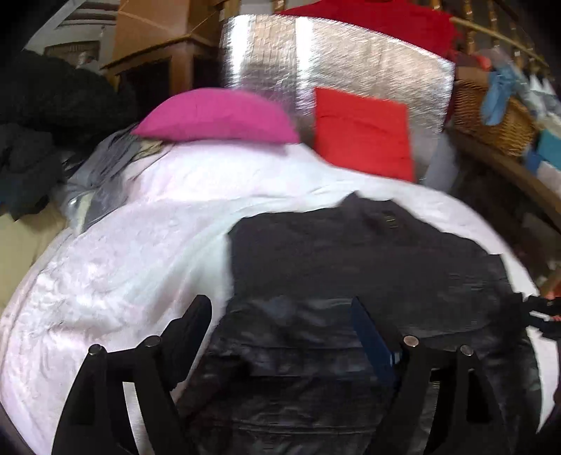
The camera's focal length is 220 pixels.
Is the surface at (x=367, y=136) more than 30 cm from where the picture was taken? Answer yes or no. Yes.
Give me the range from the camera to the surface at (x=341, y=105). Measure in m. 0.738
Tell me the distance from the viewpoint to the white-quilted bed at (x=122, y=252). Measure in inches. 11.7
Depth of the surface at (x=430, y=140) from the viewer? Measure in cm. 79.3
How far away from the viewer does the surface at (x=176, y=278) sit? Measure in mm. 266
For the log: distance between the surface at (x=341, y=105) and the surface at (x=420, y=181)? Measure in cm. 60.2
